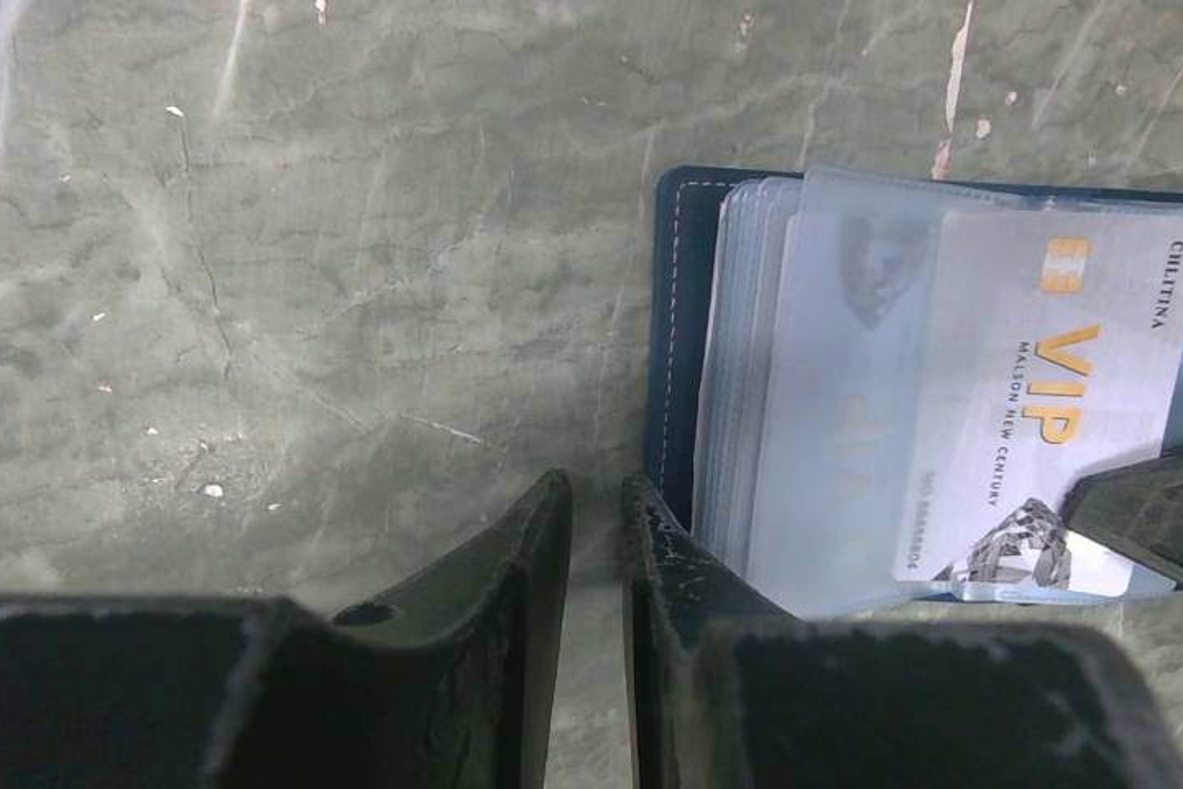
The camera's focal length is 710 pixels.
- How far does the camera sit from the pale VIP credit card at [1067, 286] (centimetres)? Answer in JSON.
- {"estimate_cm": 14.8}
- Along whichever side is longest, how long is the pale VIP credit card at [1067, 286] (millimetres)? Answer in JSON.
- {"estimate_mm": 84}
